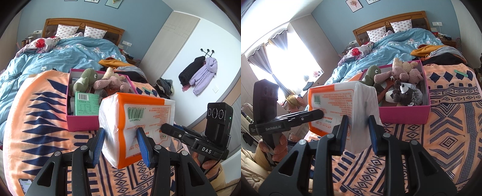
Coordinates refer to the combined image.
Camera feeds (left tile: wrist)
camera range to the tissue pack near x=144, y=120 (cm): 12.4
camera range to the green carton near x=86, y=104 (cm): 27.2
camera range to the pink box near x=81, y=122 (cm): 26.0
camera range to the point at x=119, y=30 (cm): 153.7
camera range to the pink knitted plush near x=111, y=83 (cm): 35.9
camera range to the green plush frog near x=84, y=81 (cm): 29.1
